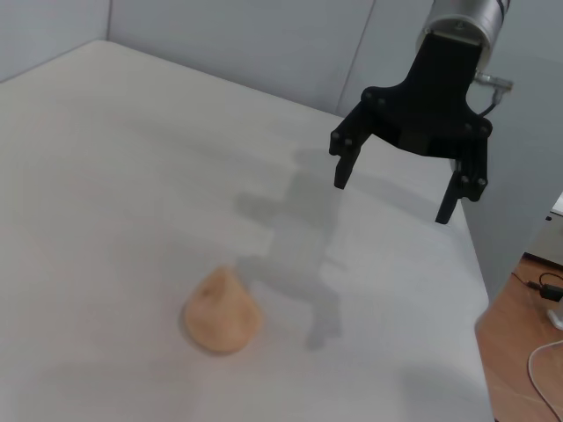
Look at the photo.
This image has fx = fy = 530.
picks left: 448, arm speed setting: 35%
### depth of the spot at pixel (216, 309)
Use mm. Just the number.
370

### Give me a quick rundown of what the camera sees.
A black robot gripper hangs open over a white tabletop, casting a shadow on it. A small tan, cone-like item with a rounded base sits on the table. There's a grey wall or panel behind, and a bit of brown floor with cables at the lower right.

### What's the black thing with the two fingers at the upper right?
a robot gripper

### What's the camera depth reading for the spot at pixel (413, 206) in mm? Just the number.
672

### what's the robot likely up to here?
It looks like it's about to pick up an item from the table.

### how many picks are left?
448 picks

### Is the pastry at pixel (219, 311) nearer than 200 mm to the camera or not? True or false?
False

